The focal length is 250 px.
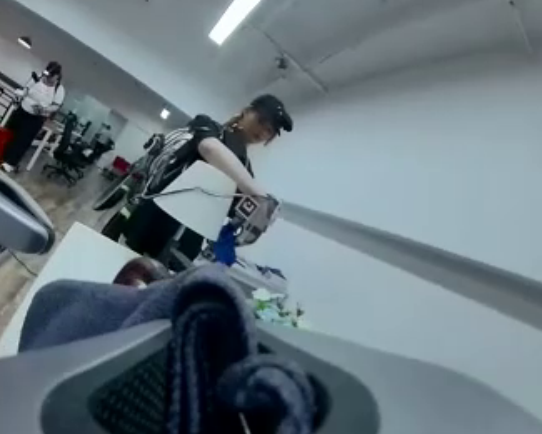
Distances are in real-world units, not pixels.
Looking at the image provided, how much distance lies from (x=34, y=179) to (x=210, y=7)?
361.9 cm

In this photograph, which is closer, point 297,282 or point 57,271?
point 57,271

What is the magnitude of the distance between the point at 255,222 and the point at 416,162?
5.424 feet

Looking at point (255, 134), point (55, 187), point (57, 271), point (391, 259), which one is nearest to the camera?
point (57, 271)

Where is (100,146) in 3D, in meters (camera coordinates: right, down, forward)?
(-3.382, -1.423, 4.170)

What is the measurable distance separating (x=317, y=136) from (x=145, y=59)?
10.482 feet

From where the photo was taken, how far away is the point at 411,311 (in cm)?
145.5

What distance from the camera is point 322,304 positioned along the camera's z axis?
1928 millimetres

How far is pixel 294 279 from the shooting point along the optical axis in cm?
227.2

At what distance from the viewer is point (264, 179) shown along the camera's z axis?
11.208 feet

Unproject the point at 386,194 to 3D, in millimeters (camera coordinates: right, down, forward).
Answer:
(881, -160, 1912)

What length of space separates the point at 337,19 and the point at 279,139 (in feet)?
5.82

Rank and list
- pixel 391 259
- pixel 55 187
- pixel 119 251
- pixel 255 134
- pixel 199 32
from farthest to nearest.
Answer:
pixel 199 32 → pixel 55 187 → pixel 391 259 → pixel 255 134 → pixel 119 251

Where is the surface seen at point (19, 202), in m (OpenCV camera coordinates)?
(-0.219, -0.008, 0.152)

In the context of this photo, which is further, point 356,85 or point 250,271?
point 356,85

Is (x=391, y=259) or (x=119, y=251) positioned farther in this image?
(x=391, y=259)

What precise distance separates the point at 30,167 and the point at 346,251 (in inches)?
168.54

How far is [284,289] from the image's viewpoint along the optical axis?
2.24 metres

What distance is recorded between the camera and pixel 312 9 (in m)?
2.35

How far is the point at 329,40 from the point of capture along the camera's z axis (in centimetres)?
270.9

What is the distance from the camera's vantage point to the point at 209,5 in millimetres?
2881

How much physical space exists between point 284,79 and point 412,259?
3.22m

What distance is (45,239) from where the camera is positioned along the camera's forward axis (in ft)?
0.45
